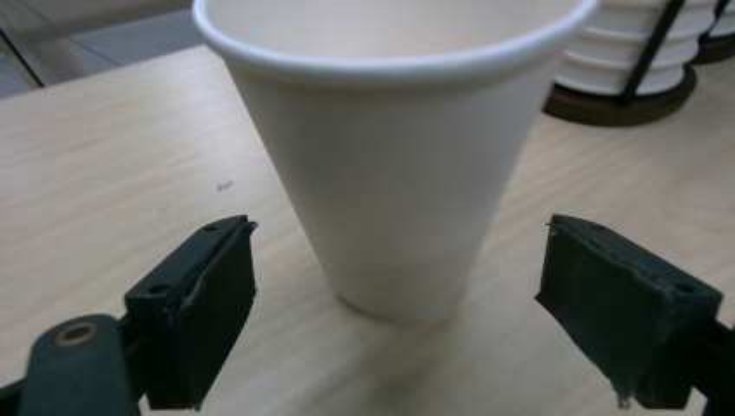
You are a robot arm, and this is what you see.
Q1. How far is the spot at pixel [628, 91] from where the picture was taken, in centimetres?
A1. About 20.2 centimetres from the camera.

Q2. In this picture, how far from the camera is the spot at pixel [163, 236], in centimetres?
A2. About 17.6 centimetres.

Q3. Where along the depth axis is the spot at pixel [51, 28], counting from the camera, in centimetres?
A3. The camera is 128.2 centimetres from the spot at pixel [51, 28].

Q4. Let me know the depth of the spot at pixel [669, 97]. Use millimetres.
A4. 212 millimetres or so.

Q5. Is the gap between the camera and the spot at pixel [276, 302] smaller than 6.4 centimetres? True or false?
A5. false

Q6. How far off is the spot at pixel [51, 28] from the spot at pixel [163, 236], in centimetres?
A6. Estimated: 161.2 centimetres.

